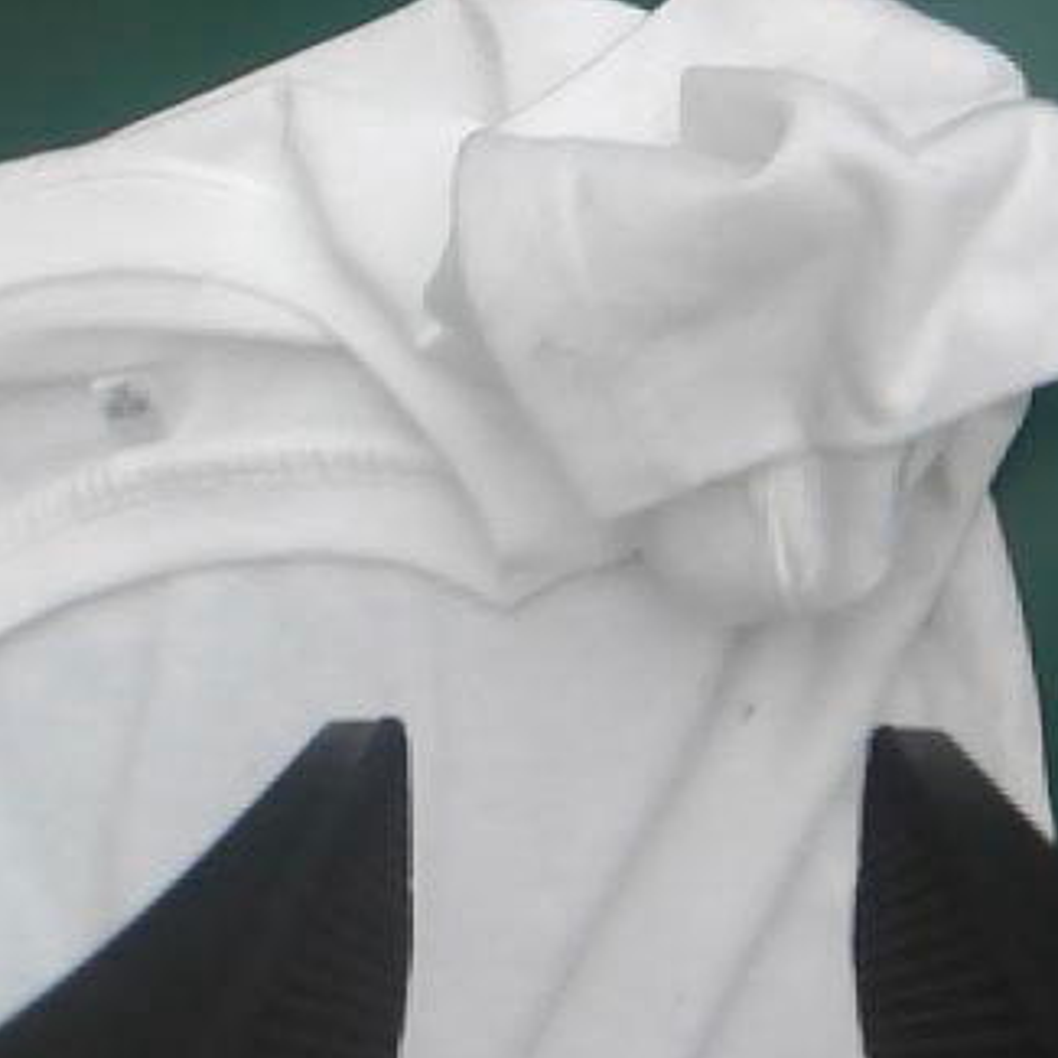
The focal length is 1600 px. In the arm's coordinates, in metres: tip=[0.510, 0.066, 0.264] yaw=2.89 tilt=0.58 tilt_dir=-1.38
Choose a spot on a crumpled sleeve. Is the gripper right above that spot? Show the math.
Crumpled sleeve: at (815, 265)
Going straight down, the gripper lands at: (877, 748)
Gap right in the picture ~ -0.003 m
Gap up in the picture ~ 0.076 m
Picture right, in the arm's axes = (cos(yaw), sin(yaw)) = (cos(2.89), sin(2.89)) = (-0.969, 0.249)
Picture up, in the arm's axes = (-sin(yaw), cos(yaw)) = (-0.249, -0.969)
Move = gap right * picture right + gap up * picture up = -0.003 * (-0.969, 0.249) + 0.076 * (-0.249, -0.969) = (-0.016, -0.074) m
New position = tip + move = (0.510, 0.066) + (-0.016, -0.074) = (0.494, -0.008) m
Length of the move = sqrt((-0.016)**2 + (-0.074)**2) = 0.076 m
Lined up (within 0.02 m)? 0.076 >= 0.02, so no
